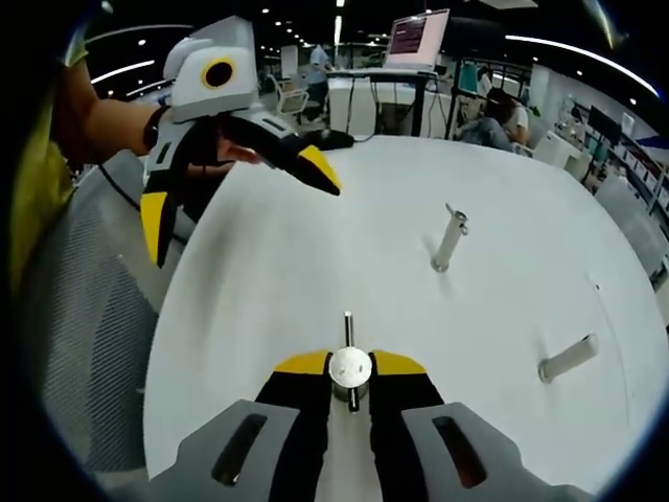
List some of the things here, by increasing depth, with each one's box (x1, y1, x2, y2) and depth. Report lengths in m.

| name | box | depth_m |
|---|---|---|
| white desk | [328, 77, 451, 138] | 1.474 |
| white office chair | [268, 74, 308, 116] | 2.120 |

